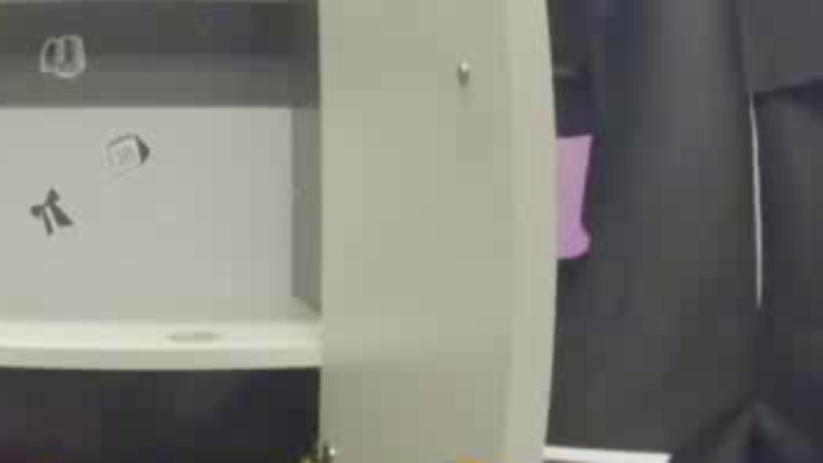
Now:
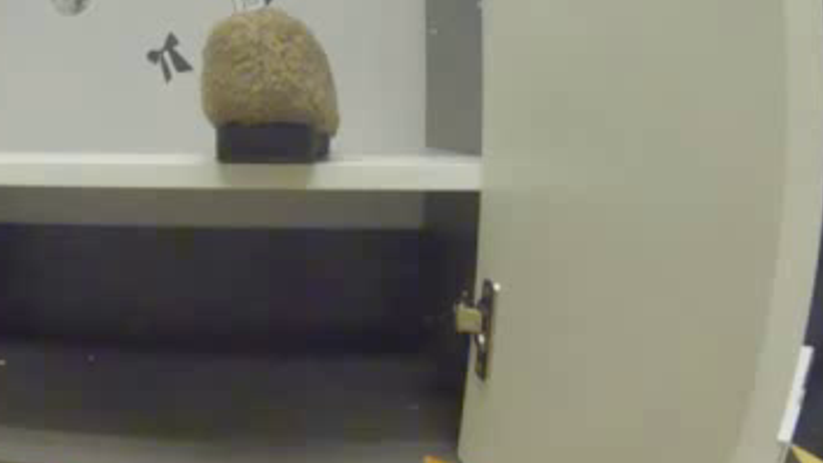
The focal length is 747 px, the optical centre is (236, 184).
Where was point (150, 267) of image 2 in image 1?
[36, 402]
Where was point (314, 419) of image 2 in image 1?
out of view
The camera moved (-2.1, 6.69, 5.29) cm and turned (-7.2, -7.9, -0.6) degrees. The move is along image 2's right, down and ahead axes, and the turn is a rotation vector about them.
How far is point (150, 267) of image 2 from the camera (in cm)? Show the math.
In image 1: (36, 402)
Lens distortion: too large to triangulate
Estimated depth ≈ 68.9 cm
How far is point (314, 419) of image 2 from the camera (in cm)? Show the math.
In image 1: out of view, so can't triangulate
Estimated depth ≈ 48.4 cm
